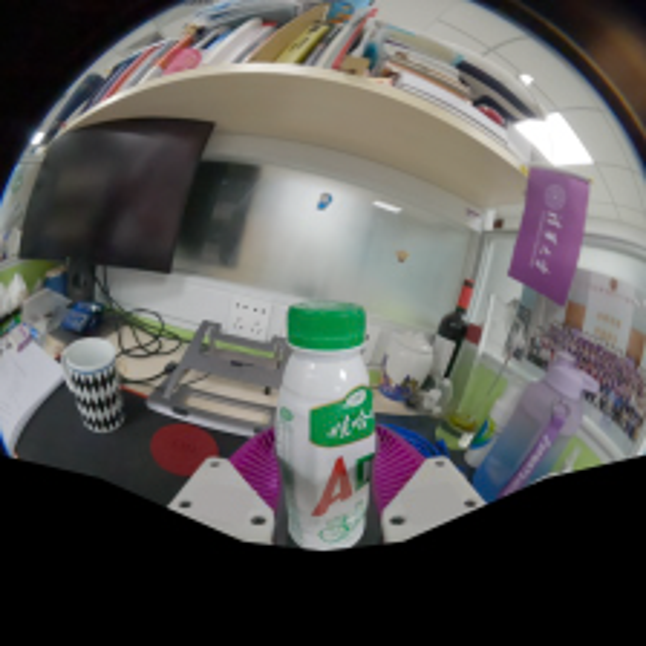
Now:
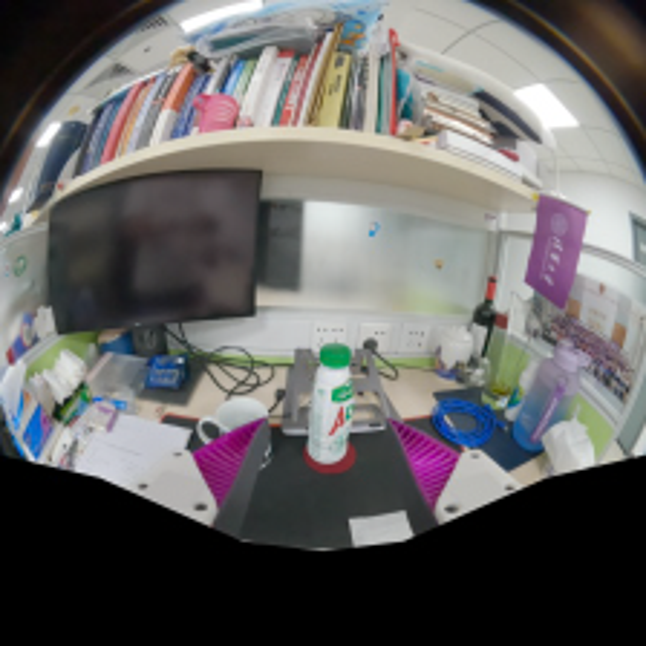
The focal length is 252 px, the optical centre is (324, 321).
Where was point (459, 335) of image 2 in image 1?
[416, 344]
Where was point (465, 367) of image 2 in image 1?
[418, 388]
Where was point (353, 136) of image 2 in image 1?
[290, 69]
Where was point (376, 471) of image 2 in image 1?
hidden
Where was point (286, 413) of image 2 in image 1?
[161, 387]
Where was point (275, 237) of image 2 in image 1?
[214, 196]
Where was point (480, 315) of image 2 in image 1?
[447, 327]
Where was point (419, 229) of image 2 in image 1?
[381, 210]
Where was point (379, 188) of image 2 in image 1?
[338, 158]
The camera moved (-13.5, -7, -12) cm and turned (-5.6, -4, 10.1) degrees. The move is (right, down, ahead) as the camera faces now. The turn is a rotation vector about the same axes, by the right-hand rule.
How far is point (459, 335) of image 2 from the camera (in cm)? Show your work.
In image 1: (416, 344)
Lens distortion: too large to triangulate
Estimated depth ~ 56.2 cm
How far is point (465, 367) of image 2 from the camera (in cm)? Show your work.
In image 1: (418, 388)
Lens distortion: too large to triangulate
Estimated depth ~ 57.1 cm
